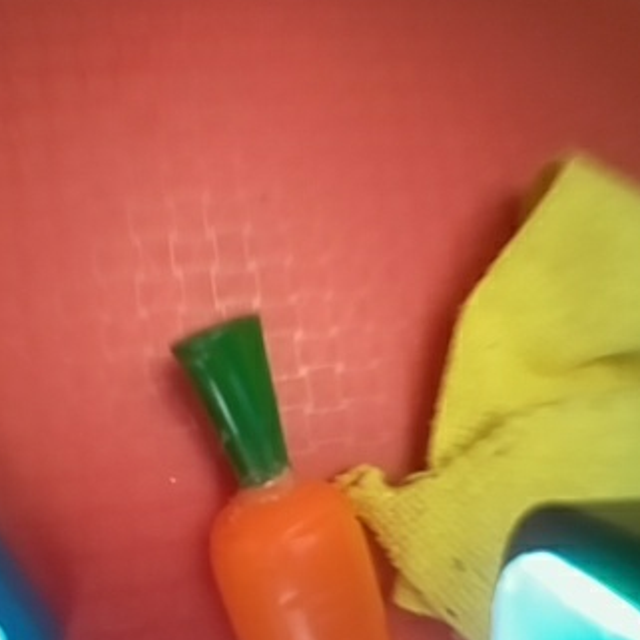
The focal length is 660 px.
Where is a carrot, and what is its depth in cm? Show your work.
Location: (294, 569)
Edge pixels: (228, 612), (372, 564)
Apparent span = √((372 − 228)² + (612 − 564)²) = 152 px
True span ≈ 2.8 cm
Depth = focal length × true span / apparent span = 660 × 2.8 / 152 = 12.2 cm
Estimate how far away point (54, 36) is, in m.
0.14
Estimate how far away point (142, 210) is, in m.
0.14
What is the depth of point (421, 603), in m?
0.13
